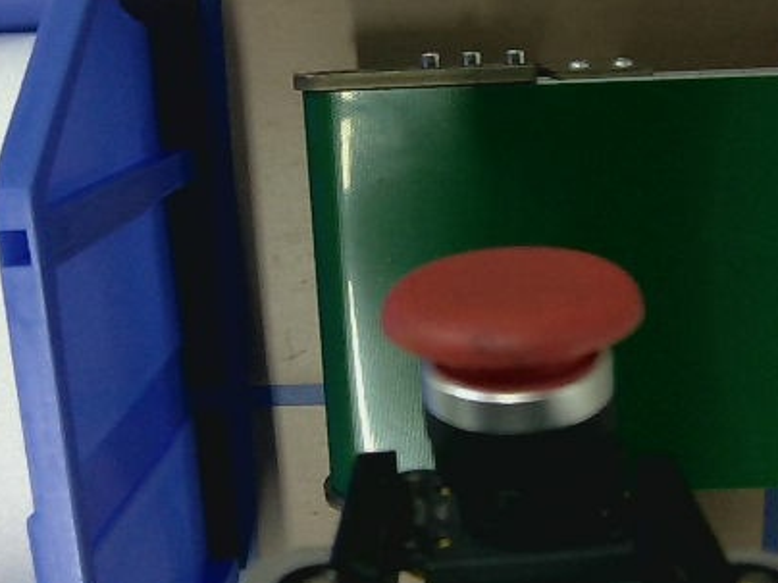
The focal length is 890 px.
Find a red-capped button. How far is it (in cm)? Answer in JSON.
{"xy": [501, 316], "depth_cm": 14.5}
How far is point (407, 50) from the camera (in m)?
0.364
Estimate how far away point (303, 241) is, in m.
0.381
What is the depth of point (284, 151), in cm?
37.3
